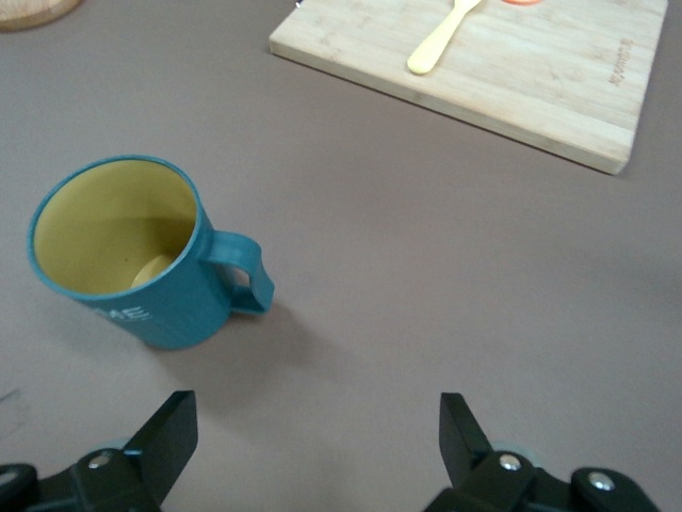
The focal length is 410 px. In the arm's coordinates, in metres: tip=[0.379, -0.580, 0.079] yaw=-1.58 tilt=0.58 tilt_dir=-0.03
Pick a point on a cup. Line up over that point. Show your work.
Cup: at (128, 257)
Spot straight below the gripper: (326, 437)
Offset right in the image ≈ -0.130 m
Offset up in the image ≈ 0.109 m
Image right, in the arm's axes = (cos(yaw), sin(yaw)) = (cos(-1.58), sin(-1.58)) = (-0.009, -1.000)
Image up, in the arm's axes = (-sin(yaw), cos(yaw)) = (1.000, -0.009)
Move = offset right × image right + offset up × image up = -0.130 × (-0.009, -1.000) + 0.109 × (1.000, -0.009) = (0.110, 0.129) m
Target = tip + move = (0.379, -0.580) + (0.110, 0.129) = (0.489, -0.451) m
Distance to move = √(0.110² + 0.129²) = 0.170 m
Lined up before the move (within 0.02 m)? 0.170 ≥ 0.02, so no
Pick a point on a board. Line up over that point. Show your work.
Board: at (533, 84)
Spot straight below the gripper: (326, 437)
Offset right in the image ≈ 0.178 m
Offset up in the image ≈ 0.279 m
Image right, in the arm's axes = (cos(yaw), sin(yaw)) = (cos(-1.58), sin(-1.58)) = (-0.009, -1.000)
Image up, in the arm's axes = (-sin(yaw), cos(yaw)) = (1.000, -0.009)
Move = offset right × image right + offset up × image up = 0.178 × (-0.009, -1.000) + 0.279 × (1.000, -0.009) = (0.277, -0.181) m
Target = tip + move = (0.379, -0.580) + (0.277, -0.181) = (0.656, -0.761) m
Distance to move = √(0.277² + (-0.181)²) = 0.331 m
Lined up before the move (within 0.02 m)? 0.331 ≥ 0.02, so no
